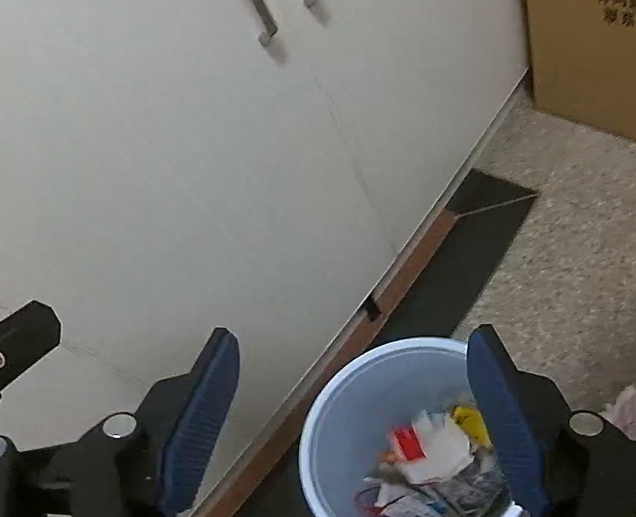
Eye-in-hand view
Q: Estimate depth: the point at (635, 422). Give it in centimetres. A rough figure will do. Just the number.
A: 33
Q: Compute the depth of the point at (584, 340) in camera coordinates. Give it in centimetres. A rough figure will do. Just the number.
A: 64
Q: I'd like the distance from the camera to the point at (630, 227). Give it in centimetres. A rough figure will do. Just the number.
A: 69
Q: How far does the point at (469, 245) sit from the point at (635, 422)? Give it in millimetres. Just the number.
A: 508
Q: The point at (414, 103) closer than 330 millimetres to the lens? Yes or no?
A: no
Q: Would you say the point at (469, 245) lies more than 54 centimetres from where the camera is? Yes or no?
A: yes
